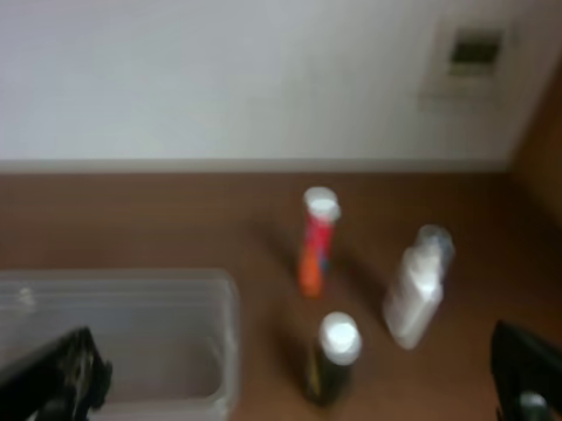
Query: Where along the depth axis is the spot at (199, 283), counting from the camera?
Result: About 14.7 inches.
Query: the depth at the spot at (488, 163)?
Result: About 29.9 inches.
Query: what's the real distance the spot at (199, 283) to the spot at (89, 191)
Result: About 13.5 inches.
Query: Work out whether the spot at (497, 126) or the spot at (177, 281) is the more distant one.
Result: The spot at (497, 126).
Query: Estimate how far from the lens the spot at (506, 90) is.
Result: About 25.8 inches.
